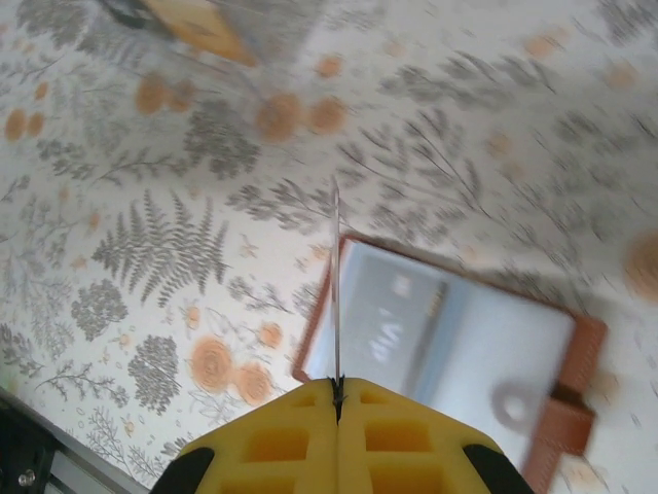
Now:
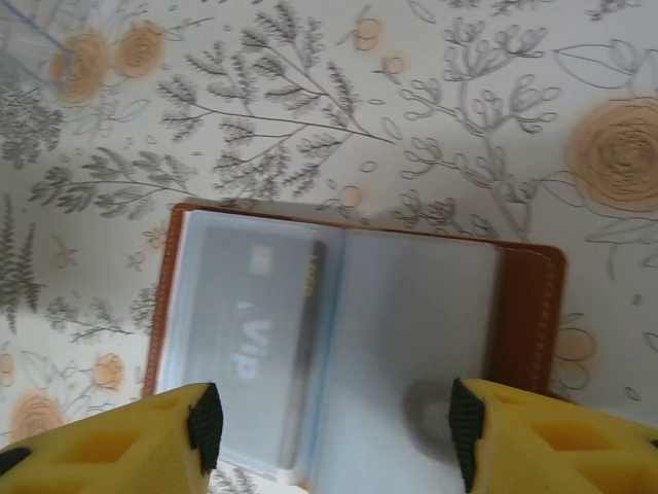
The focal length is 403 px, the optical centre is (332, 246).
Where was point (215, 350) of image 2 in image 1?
[359, 337]
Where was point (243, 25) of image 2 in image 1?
[407, 116]
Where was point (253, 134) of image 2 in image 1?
[403, 195]
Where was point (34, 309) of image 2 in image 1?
[220, 281]
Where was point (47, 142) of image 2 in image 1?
[245, 166]
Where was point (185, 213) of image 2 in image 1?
[349, 242]
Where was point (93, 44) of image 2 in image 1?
[290, 104]
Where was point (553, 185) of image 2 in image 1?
[609, 277]
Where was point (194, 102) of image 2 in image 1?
[363, 163]
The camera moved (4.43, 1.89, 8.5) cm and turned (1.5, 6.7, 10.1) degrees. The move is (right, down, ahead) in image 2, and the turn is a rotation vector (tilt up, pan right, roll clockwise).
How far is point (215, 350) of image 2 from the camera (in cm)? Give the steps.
In image 1: (359, 337)
Lens distortion: small
Without the rotation = (359, 337) rotated by (-1.5, -6.7, -10.1) degrees = (329, 346)
Shift in x = 329 − 215 = 114 px
Pixels from centre = 329 − 332 = -3 px
Depth = (focal length × move right − pixels from centre × move ahead) / shift = (403 × 4.43 − (-3) × 8.5) / 114 = (1785.29 − (-25.5)) / 114 = 1810.79 / 114 = 15.9 cm
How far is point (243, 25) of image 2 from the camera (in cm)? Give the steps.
In image 1: (407, 116)
Lens distortion: small
Without the rotation = (407, 116) rotated by (-1.5, -6.7, -10.1) degrees = (336, 122)
Shift in y = 122 − 25 = 97 px
Pixels from centre = 122 − 246 = -124 px
Depth = (focal length × move down − pixels from centre × move ahead) / shift = (403 × 1.89 − (-124) × 8.5) / 97 = (761.67 − (-1054)) / 97 = 1815.67 / 97 = 18.7 cm
